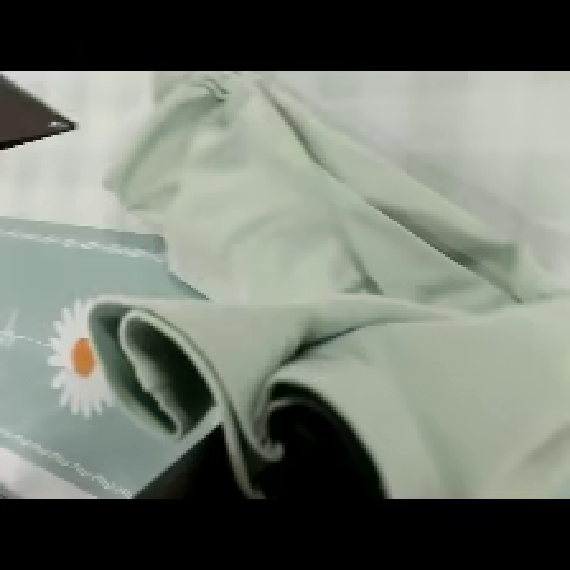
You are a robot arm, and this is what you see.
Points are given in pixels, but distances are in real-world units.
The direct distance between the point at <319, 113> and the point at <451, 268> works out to 17.1 cm.
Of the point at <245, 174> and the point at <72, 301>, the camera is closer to the point at <245, 174>.
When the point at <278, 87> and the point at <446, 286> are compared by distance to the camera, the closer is the point at <446, 286>.
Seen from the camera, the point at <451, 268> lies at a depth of 37.2 cm.
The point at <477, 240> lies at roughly 36.9 cm from the camera.
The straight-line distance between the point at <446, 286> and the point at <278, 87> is 21.9 cm.
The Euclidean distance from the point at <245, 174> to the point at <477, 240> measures 18.6 cm.
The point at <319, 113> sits 45.7 cm from the camera.
